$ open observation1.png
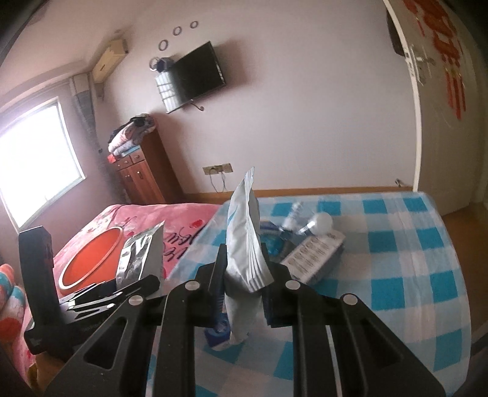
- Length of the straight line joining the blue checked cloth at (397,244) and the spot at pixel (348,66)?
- roughly 120.6cm
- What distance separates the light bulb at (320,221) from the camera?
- roughly 28.7cm
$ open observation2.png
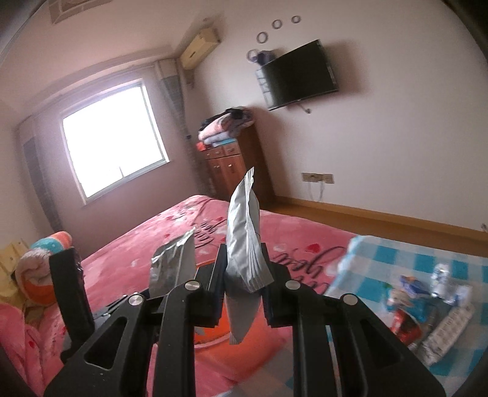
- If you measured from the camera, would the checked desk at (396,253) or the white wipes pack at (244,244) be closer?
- the white wipes pack
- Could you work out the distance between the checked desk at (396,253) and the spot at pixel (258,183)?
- roughly 179.9cm
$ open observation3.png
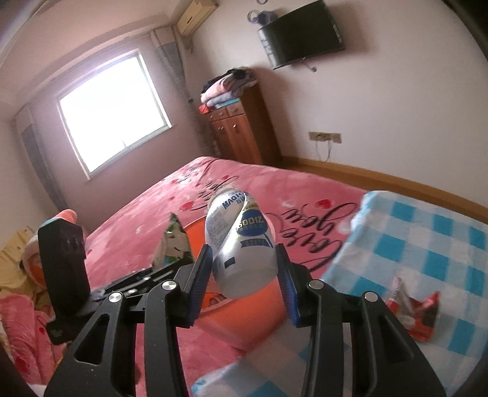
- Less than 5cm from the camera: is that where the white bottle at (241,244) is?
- no
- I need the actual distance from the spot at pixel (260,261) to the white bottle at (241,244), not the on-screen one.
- roughly 1.4cm
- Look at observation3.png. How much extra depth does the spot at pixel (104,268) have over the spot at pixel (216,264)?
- roughly 63.5cm
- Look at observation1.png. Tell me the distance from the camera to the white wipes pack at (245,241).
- roughly 9.9cm
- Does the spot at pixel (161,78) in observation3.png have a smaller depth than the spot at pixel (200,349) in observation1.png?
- no
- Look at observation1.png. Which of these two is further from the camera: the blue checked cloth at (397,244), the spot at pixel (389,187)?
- the spot at pixel (389,187)
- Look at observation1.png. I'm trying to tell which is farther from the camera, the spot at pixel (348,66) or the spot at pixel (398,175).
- the spot at pixel (398,175)
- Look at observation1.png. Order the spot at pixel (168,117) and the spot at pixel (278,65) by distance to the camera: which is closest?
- the spot at pixel (278,65)
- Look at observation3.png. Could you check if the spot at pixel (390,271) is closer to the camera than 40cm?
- yes
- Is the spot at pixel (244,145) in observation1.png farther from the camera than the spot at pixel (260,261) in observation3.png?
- yes
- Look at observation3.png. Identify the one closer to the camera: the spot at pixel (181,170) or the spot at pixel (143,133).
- the spot at pixel (181,170)
